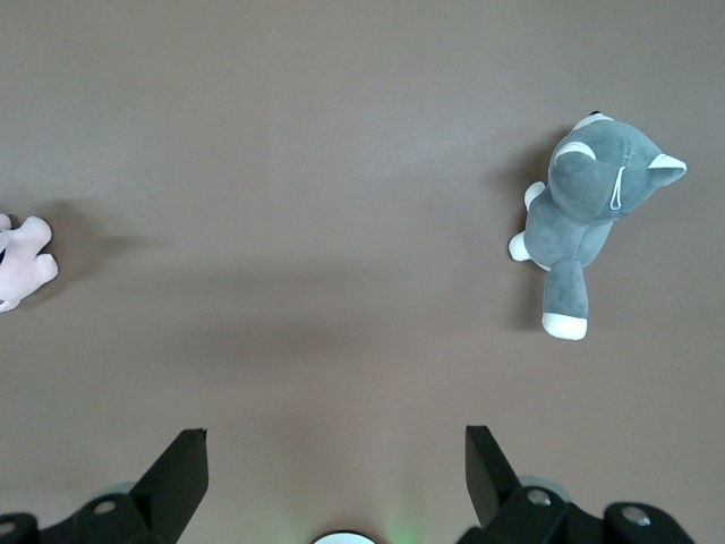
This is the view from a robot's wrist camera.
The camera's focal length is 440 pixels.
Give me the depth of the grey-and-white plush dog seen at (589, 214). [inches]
19.7
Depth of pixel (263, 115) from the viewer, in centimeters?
60.6
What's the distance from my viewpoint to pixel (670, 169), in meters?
0.456
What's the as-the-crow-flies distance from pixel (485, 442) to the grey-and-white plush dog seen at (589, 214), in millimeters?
444
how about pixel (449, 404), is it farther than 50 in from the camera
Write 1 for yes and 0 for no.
0
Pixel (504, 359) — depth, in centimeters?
66.0
